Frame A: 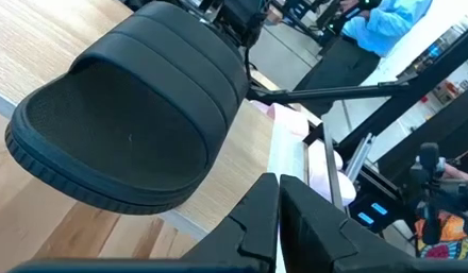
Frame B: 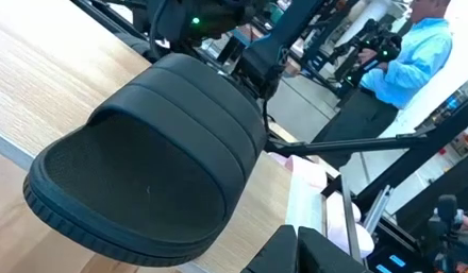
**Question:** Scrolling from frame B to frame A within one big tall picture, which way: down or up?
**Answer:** down

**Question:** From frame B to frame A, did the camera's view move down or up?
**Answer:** down

